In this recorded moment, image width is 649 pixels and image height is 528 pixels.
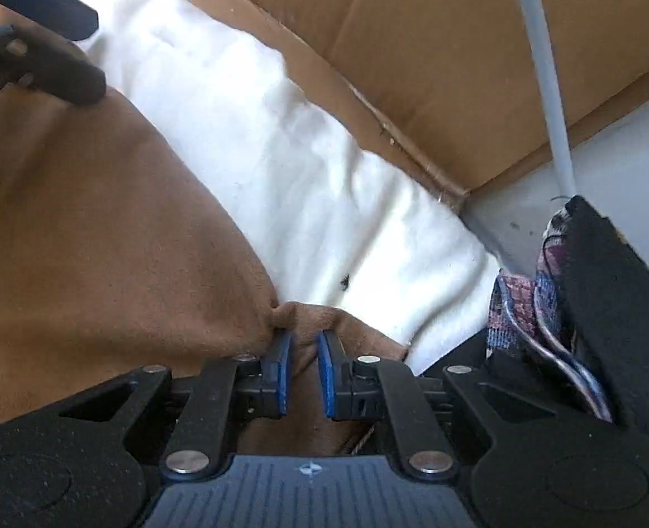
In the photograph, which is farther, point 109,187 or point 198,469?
point 109,187

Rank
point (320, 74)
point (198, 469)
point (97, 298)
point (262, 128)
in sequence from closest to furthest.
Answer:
point (198, 469)
point (97, 298)
point (262, 128)
point (320, 74)

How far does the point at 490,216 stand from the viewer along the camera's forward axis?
205mm

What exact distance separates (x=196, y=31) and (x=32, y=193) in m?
0.104

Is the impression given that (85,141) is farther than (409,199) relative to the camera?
No

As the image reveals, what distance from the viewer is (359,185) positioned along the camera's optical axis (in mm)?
168

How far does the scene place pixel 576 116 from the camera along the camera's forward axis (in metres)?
0.125

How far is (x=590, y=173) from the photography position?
14.9 cm

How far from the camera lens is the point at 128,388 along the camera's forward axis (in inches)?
3.08

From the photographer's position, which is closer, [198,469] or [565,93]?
[198,469]

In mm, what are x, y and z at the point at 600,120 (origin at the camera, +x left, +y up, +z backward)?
(-103, 52, -123)

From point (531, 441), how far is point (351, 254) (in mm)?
113

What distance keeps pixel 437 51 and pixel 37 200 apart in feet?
0.538

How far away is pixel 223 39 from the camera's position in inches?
6.38

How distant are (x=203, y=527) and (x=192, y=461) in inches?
0.54

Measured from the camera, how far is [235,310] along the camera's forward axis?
4.91 inches

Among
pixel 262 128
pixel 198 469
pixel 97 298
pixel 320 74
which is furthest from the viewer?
pixel 320 74

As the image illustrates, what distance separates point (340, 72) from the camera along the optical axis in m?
0.203

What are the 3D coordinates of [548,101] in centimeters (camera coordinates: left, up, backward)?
(-7.9, 5.6, -12.3)

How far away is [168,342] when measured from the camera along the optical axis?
0.114 metres

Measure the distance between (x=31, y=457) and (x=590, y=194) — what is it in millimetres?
206

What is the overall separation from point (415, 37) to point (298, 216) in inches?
3.60

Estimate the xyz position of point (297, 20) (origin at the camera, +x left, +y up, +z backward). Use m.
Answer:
(0.014, 0.128, -0.193)
